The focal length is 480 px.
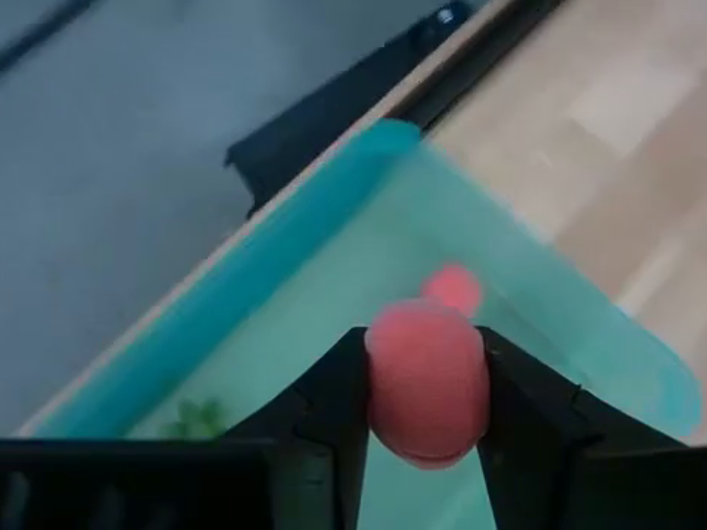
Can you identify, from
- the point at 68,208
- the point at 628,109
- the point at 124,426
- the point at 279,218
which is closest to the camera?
the point at 279,218

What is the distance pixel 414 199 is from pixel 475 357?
201 millimetres

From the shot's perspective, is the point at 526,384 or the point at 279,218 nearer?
the point at 526,384

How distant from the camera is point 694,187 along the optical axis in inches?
10.93

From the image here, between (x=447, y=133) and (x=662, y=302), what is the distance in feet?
0.523

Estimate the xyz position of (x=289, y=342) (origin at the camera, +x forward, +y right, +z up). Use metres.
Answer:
(0.262, -0.035, -0.042)

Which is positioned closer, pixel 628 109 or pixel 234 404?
pixel 234 404

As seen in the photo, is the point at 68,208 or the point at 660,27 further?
the point at 68,208

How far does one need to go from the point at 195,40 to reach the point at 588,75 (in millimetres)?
1315

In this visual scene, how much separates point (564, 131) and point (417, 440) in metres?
0.267

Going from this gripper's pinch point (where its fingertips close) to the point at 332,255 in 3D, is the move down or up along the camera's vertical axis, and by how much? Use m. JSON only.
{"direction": "up", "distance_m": 0.026}

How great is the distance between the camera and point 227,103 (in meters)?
1.282

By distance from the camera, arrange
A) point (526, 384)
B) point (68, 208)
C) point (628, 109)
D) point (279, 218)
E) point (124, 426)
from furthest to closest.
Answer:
point (68, 208)
point (628, 109)
point (124, 426)
point (279, 218)
point (526, 384)

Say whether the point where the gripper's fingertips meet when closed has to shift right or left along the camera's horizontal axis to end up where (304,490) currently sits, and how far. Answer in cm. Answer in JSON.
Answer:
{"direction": "left", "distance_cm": 2.0}

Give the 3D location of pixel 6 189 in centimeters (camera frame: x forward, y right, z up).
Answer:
(125.5, -88.6, 19.4)

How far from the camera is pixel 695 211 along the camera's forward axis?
273mm

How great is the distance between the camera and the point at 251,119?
126.1 cm

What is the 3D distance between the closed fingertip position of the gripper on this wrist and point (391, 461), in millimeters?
157

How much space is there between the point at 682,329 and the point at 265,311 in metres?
0.232

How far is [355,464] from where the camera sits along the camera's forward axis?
75mm

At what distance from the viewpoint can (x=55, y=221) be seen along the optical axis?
1.218 meters

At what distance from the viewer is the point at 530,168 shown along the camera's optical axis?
286mm

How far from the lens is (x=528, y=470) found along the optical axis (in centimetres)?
7.0

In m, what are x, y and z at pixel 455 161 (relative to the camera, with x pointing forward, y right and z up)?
(0.290, 0.063, 0.064)

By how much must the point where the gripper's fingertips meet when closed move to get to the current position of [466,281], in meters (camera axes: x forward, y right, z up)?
(0.149, 0.046, 0.011)

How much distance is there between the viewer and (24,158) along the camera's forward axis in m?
1.281

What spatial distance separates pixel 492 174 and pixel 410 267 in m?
0.078
